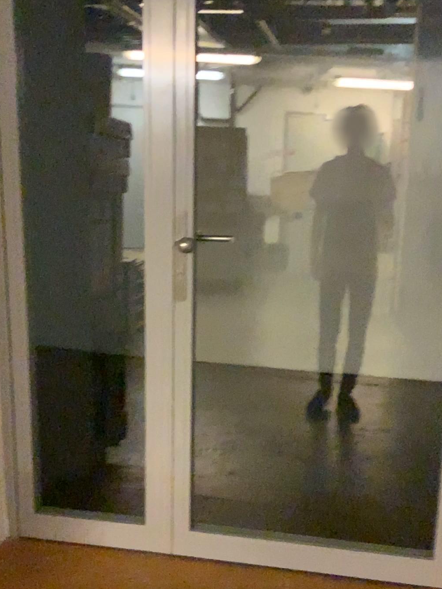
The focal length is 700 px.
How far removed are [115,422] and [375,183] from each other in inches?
79.4

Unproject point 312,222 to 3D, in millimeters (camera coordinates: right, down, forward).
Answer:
(550, -430, 4194)

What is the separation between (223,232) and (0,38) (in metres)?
2.34

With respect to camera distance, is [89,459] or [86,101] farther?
[86,101]

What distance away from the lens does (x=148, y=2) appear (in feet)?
6.59

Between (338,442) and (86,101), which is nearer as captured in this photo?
(338,442)

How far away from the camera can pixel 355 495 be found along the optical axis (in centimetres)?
275

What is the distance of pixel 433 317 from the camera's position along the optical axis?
4138 mm

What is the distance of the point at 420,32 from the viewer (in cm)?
388

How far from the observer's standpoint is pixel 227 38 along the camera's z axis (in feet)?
13.5

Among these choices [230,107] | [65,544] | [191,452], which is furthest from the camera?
[230,107]

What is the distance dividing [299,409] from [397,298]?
0.90 metres

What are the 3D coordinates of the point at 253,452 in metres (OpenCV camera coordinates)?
(0.15, 0.74, 3.24)

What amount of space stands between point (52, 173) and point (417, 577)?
3329mm

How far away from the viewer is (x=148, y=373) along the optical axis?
7.28 feet

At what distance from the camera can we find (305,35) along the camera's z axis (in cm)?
400

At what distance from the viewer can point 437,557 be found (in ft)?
6.91

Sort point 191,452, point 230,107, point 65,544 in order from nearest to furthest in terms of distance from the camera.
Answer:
1. point 65,544
2. point 191,452
3. point 230,107

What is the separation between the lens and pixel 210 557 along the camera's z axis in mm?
2264

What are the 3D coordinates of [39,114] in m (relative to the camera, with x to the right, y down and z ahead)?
(-1.13, -1.13, 4.44)

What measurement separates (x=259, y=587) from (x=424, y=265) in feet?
8.11

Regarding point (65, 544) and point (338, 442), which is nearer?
point (65, 544)

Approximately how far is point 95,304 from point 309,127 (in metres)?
1.72
